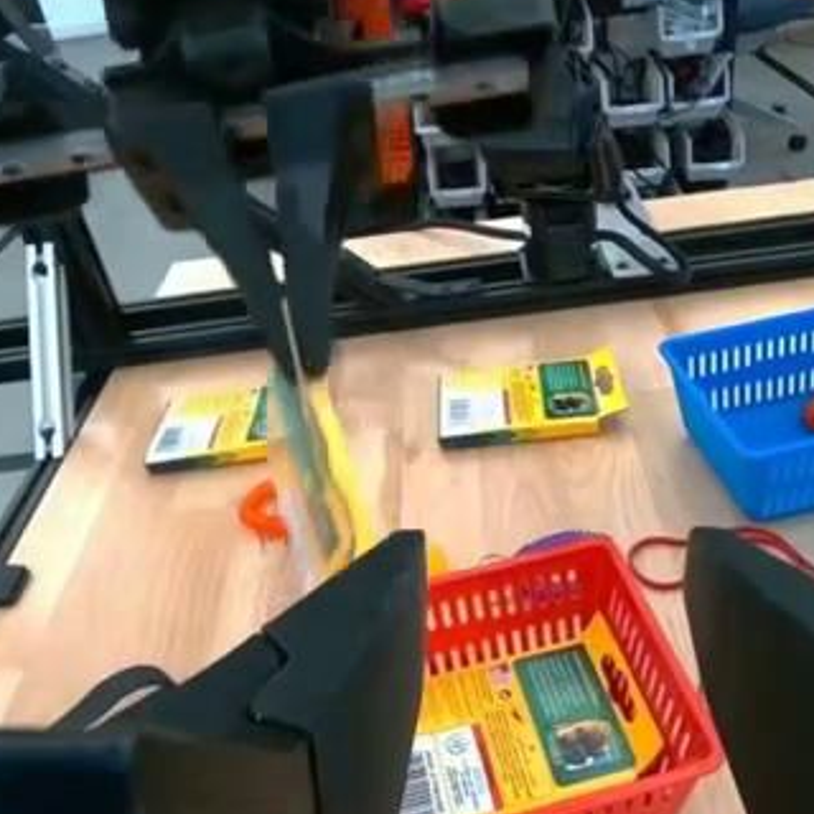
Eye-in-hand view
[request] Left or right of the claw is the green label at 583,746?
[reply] Looks like right.
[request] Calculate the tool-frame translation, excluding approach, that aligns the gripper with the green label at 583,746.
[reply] The gripper should go 0.032 m to the right and 0.178 m down.
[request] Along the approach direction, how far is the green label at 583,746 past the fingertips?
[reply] Around 0.162 m to go.
